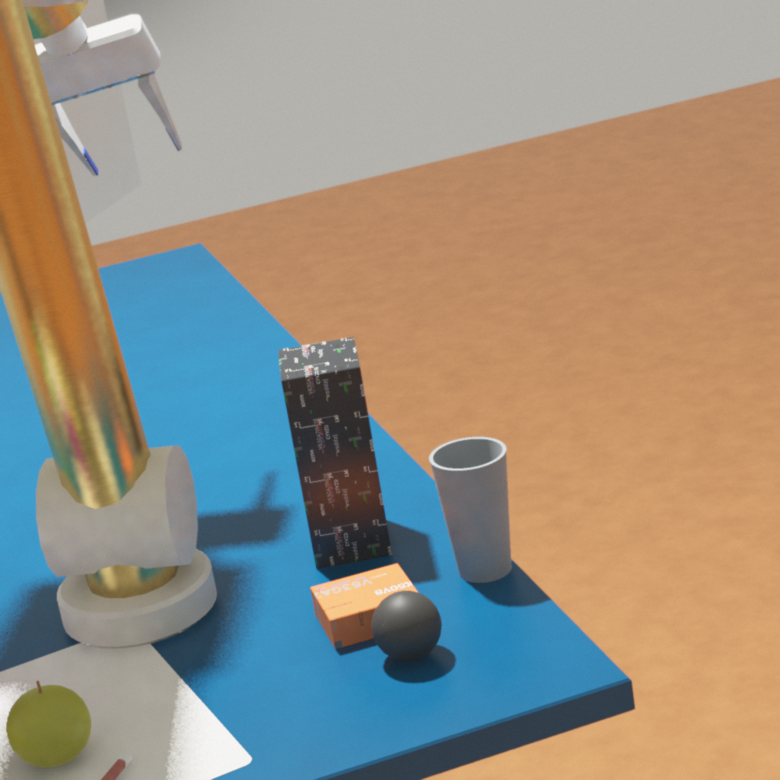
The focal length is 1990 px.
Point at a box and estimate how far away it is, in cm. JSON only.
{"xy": [335, 452], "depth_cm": 174.5}
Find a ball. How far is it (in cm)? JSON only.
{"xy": [406, 625], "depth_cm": 157.6}
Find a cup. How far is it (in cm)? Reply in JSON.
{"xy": [475, 505], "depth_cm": 167.8}
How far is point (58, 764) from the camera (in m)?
1.52
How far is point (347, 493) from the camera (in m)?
1.76
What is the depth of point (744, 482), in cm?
393.6
